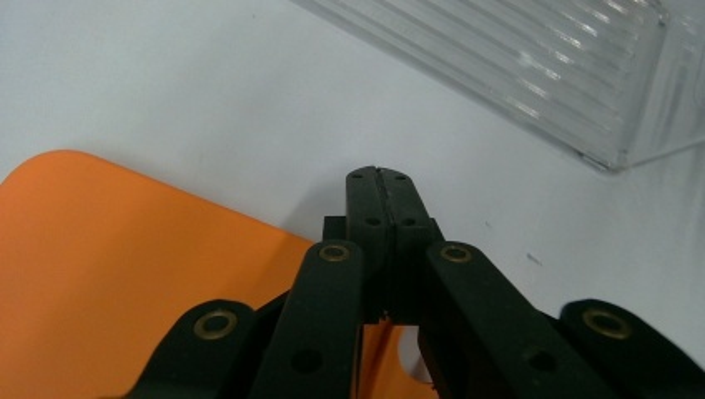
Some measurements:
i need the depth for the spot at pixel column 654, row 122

~146mm

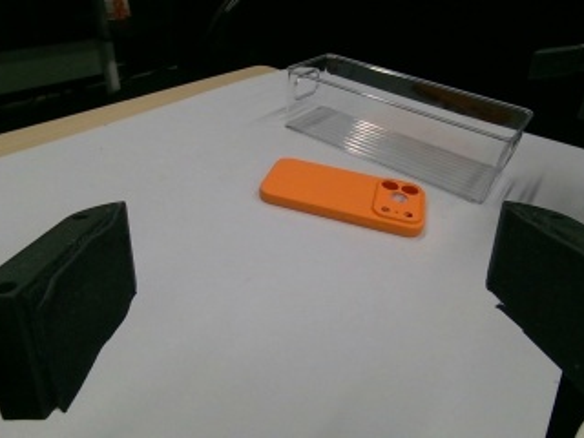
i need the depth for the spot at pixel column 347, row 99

~458mm

